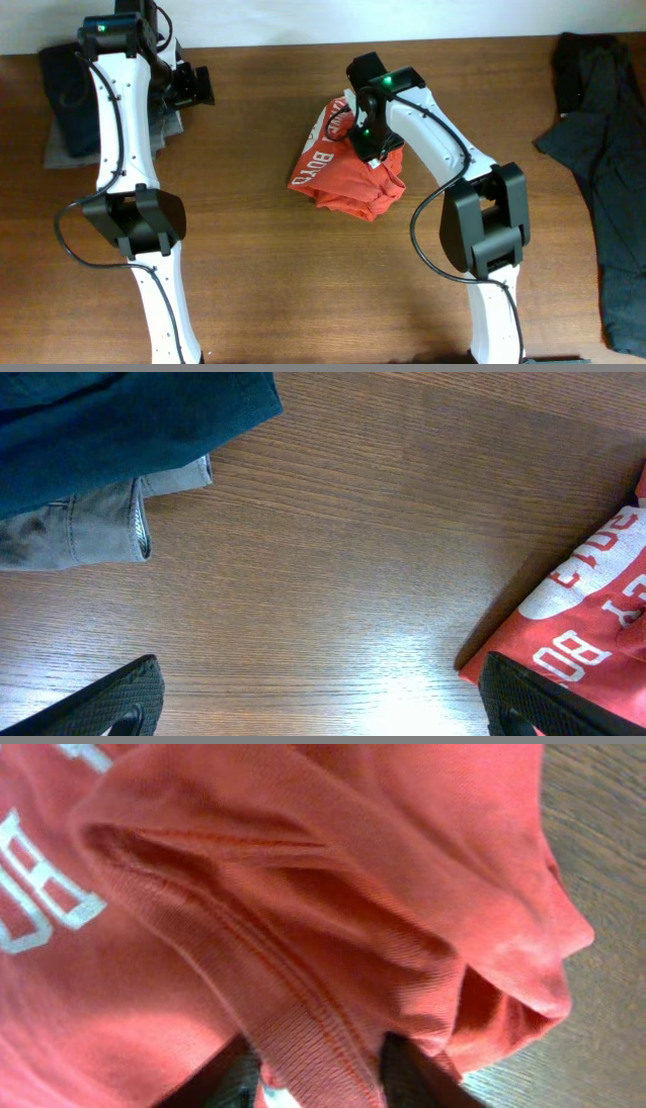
Aligning with the clothes seen at [301, 896]. Lateral correction? Vertical correction?
1. 0.005 metres left, then 0.042 metres up 2. 0.005 metres left, then 0.042 metres down
1
Would a 0.022 metres advance of the TCP along its approach vector fall short of the clothes seen at [301, 896]?
1. Yes 2. No
2
